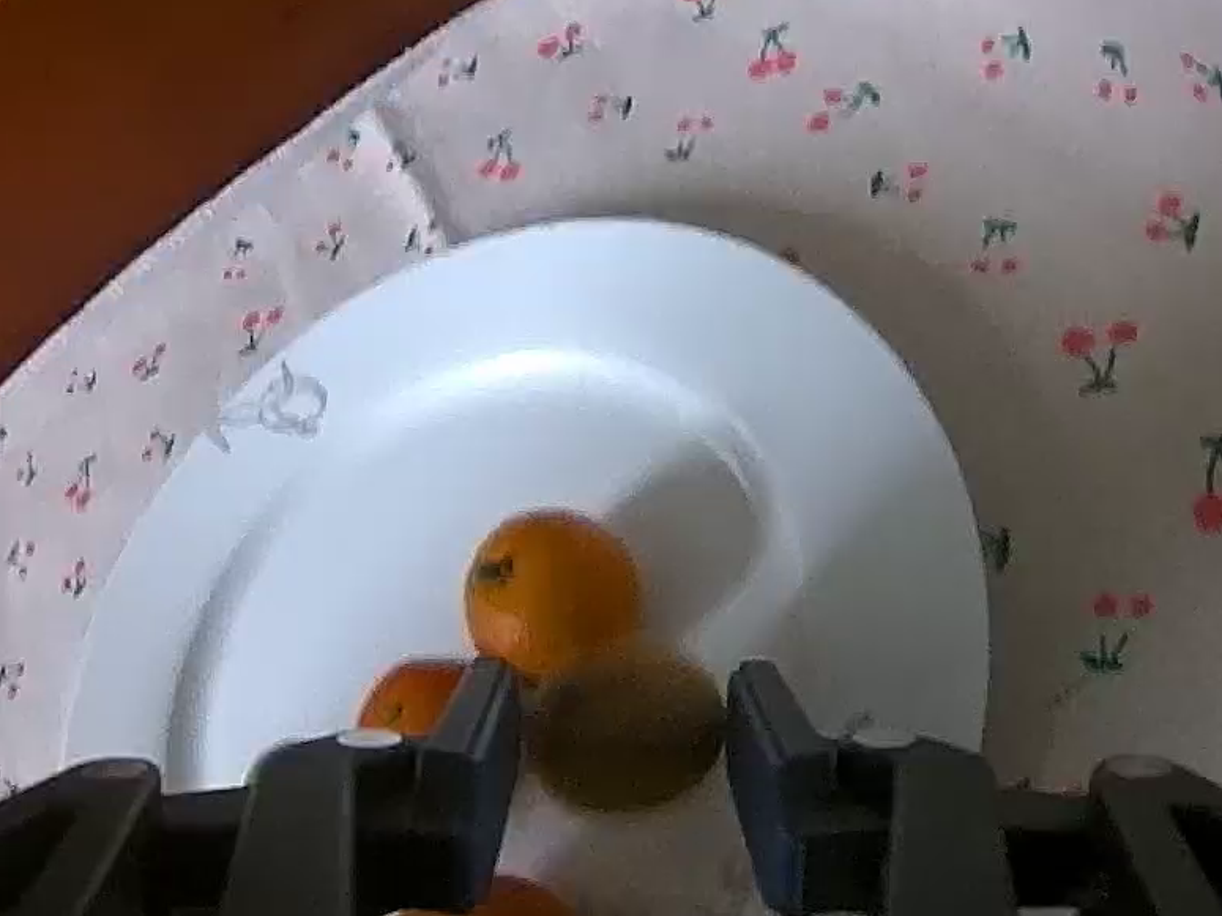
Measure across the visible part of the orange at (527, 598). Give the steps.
Real span ≈ 3.1 cm
Edge pixels: (462, 598), (644, 598)
Span in the image = 644 - 462 = 182 px
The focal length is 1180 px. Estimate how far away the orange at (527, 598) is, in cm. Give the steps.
Depth = focal length * real span / span in the image = 1180 * 3.1 / 182 = 20.1 cm
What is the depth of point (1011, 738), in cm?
17.2
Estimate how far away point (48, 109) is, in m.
0.316
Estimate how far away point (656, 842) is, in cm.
18.5
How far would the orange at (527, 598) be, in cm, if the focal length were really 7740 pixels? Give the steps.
Depth = focal length * real span / span in the image = 7740 * 3.1 / 182 = 131.8 cm
